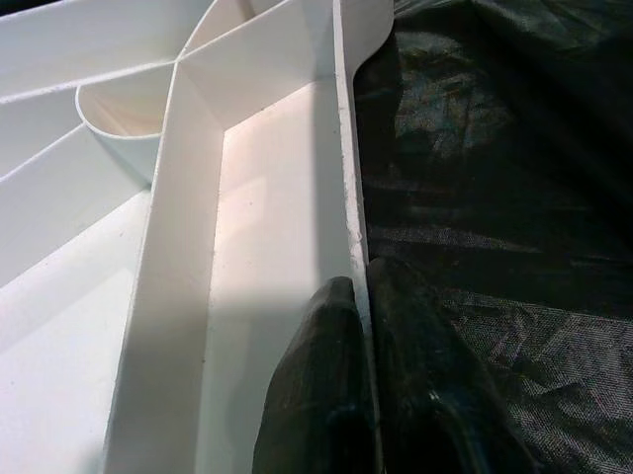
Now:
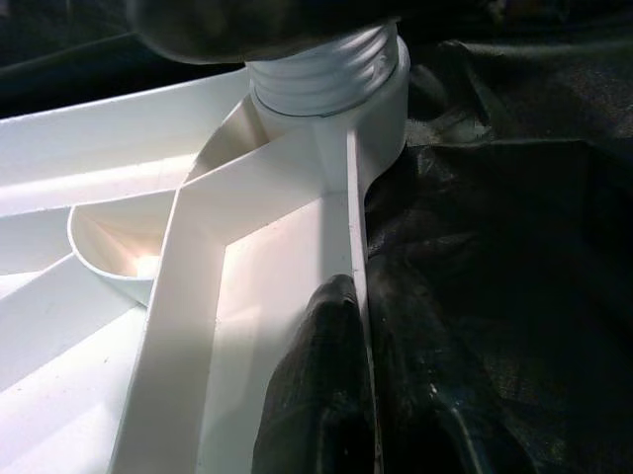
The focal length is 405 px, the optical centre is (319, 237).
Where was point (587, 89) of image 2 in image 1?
out of view
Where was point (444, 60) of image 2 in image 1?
out of view
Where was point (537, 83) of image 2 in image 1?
out of view
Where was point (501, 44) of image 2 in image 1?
out of view
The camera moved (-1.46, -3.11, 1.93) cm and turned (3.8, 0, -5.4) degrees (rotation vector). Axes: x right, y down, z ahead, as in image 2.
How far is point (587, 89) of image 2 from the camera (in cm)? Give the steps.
In image 1: out of view, so can't triangulate
Depth by eye ≈ 16.3 cm
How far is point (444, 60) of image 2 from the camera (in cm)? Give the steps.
In image 1: out of view, so can't triangulate
Depth by eye ≈ 18.5 cm
